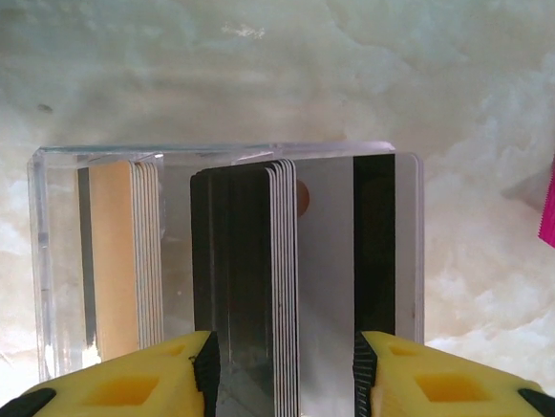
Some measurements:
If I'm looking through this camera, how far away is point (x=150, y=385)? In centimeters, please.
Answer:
That's 6.9 cm.
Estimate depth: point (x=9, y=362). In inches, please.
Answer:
Roughly 5.7 in.
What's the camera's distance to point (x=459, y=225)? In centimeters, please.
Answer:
Approximately 18.8 cm.
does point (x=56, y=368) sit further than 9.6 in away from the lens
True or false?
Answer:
False.
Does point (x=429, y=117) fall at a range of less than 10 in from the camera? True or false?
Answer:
True.
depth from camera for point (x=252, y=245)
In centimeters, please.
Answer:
That's 9.6 cm.
